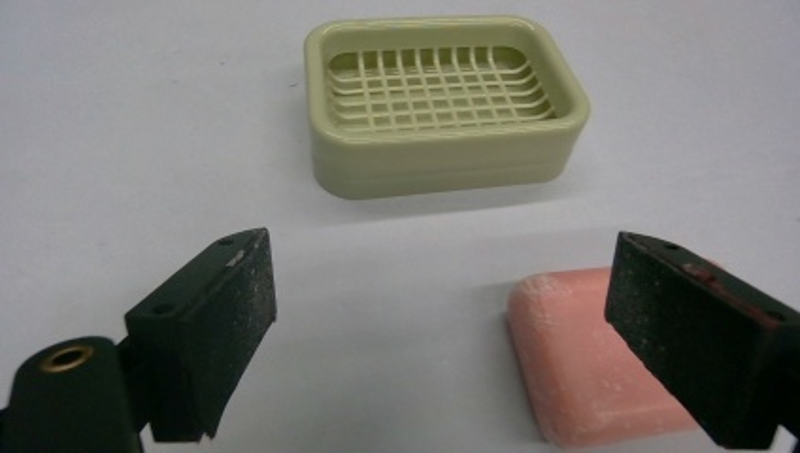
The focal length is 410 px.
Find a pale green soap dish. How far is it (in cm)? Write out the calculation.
Location: (448, 102)
Opposite edges: (307, 111), (585, 99)
Apparent span = √((585 - 307)² + (111 - 99)²) = 278 px
Actual span ≈ 11.9 cm
Depth = focal length · actual span / apparent span = 410 · 11.9 / 278 = 17.6 cm
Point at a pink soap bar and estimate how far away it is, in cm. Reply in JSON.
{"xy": [600, 402], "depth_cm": 11.7}
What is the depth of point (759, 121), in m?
0.228
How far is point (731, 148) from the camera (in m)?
0.215
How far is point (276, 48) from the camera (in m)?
0.234
